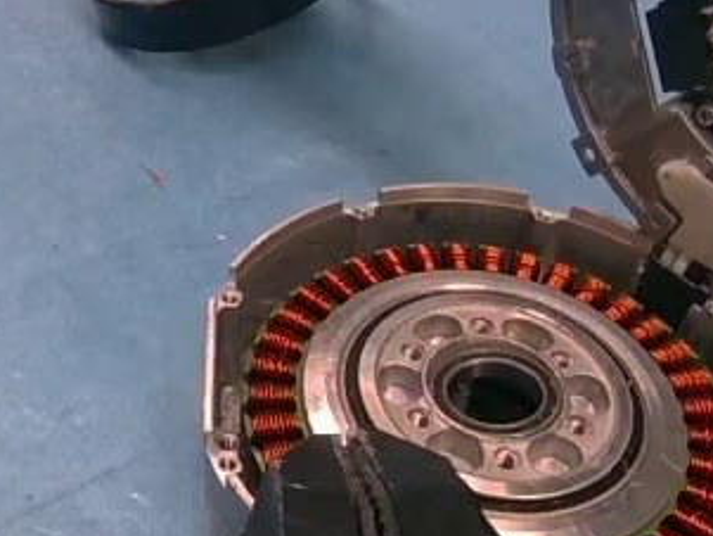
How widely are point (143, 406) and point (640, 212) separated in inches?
3.94

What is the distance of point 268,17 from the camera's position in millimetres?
282

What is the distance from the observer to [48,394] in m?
0.180

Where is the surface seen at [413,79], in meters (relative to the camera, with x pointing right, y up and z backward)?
(0.016, 0.054, -0.280)

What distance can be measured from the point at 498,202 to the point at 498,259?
0.040 feet

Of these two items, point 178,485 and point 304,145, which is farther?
point 304,145

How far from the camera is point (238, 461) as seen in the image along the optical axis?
134 millimetres

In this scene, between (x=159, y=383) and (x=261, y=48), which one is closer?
(x=159, y=383)

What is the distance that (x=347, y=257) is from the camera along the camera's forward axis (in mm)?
181

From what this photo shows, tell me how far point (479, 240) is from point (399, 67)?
0.111 metres

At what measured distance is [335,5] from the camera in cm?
30.8

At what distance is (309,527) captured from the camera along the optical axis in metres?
0.077

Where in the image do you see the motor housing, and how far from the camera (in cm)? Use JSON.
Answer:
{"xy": [489, 394], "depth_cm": 15.8}

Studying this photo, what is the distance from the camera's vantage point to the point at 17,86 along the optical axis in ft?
0.864

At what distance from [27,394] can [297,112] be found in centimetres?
11.8

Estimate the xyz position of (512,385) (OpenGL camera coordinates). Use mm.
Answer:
(26, -20, -159)

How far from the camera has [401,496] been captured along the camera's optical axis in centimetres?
8.2

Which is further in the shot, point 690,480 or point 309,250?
point 309,250
